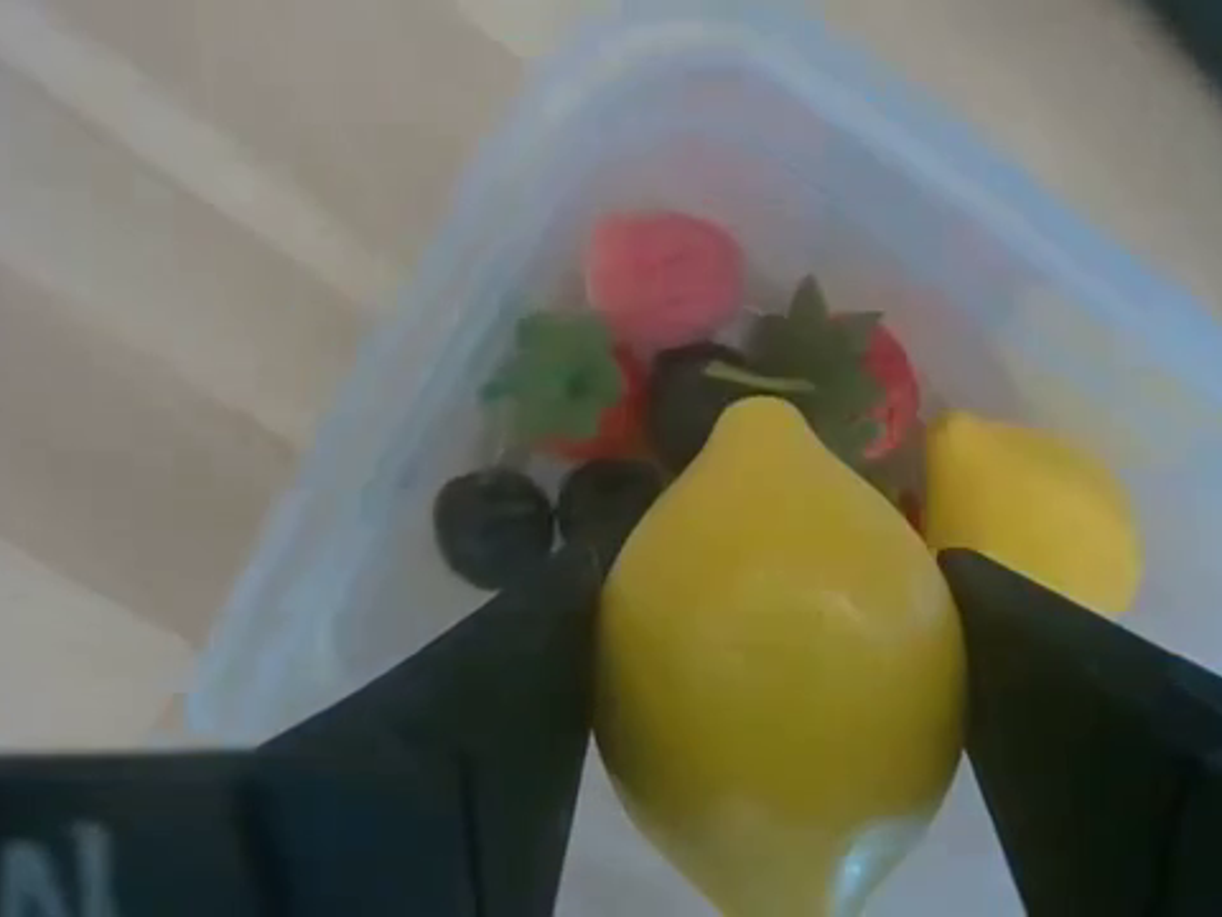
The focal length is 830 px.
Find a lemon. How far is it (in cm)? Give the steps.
Position in the image: (777, 645)
Opposite edges: (630, 536), (926, 824)
Size in the image = sqrt((926 - 630)^2 + (824 - 536)^2) = 413 px
True size ≈ 4.5 cm
Depth = focal length * true size / size in the image = 830 * 4.5 / 413 = 9.0 cm
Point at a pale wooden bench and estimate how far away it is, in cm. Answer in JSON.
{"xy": [95, 281], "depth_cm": 16.2}
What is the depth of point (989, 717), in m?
0.089
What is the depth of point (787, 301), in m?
0.185
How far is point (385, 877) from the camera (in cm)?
4.8
